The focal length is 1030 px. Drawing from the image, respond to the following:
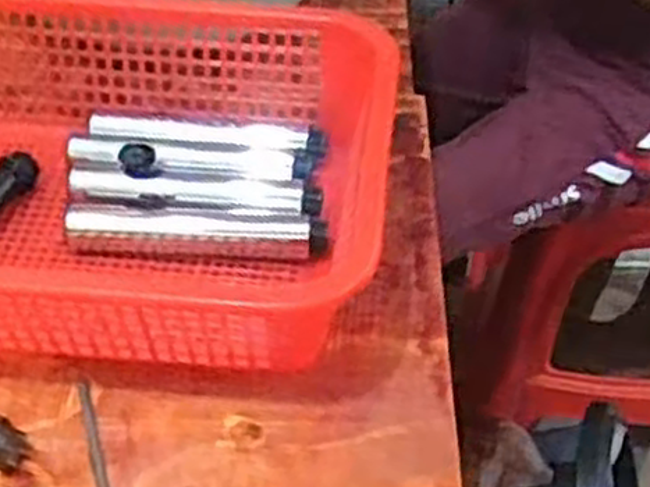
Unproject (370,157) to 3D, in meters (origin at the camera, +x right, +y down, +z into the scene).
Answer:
(0.024, -0.044, 0.533)

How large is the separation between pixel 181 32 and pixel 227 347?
0.717 feet

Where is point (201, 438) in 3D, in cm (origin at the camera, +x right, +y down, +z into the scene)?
(-6.3, 10.0, 52.0)

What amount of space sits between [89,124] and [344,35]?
17.2 cm

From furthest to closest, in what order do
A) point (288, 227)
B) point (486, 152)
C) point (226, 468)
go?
point (486, 152), point (288, 227), point (226, 468)

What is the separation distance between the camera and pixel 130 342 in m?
0.536

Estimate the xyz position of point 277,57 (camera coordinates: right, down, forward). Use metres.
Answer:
(-0.029, -0.114, 0.650)

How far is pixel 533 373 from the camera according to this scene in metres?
1.174

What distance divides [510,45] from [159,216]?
0.586m

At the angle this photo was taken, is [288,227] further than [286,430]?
Yes

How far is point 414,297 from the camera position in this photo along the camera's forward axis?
1.917 feet

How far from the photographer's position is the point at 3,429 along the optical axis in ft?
1.660

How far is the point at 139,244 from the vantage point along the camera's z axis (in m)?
0.600

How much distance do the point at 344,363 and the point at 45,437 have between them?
16.0 centimetres

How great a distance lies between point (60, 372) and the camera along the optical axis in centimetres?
56.2

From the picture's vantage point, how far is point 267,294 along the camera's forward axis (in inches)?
18.47

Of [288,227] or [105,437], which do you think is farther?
[288,227]

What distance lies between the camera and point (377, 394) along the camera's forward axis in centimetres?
54.1

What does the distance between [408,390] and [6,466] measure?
206mm

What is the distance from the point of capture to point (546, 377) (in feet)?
3.840

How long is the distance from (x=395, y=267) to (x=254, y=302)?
145 millimetres

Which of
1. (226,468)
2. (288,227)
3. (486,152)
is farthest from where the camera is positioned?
(486,152)
